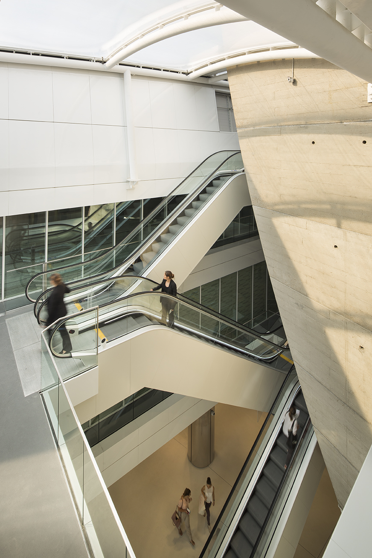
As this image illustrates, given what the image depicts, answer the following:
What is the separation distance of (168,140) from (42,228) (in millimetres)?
5819

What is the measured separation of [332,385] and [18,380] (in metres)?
6.76

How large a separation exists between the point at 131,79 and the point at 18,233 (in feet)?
20.5

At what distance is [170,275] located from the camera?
9079mm

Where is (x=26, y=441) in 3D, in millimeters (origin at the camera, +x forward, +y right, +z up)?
(4998, -2349, -2386)

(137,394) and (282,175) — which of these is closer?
(282,175)

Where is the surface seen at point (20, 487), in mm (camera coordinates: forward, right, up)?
(4384, -2134, -2687)

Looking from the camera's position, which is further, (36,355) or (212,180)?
(212,180)

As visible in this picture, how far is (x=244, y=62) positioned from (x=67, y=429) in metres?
8.93

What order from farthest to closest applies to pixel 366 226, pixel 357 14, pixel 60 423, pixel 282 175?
1. pixel 282 175
2. pixel 366 226
3. pixel 60 423
4. pixel 357 14

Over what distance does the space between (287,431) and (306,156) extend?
8118 mm

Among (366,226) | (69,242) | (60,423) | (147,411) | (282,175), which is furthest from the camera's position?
(147,411)

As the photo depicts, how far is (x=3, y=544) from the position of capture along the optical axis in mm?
3766

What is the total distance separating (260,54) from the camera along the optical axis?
25.3ft

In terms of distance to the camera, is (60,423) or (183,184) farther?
(183,184)

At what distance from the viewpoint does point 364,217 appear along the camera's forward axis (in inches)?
239

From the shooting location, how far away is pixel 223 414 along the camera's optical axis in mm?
17911

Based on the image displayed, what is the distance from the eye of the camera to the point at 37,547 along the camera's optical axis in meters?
3.76

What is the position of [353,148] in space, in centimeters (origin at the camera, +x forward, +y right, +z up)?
(588, 295, 230)

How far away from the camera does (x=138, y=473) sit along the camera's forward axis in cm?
1440

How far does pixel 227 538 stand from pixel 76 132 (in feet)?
39.7

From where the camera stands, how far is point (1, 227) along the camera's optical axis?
9.31 m

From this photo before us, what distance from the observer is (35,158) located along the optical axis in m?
9.37
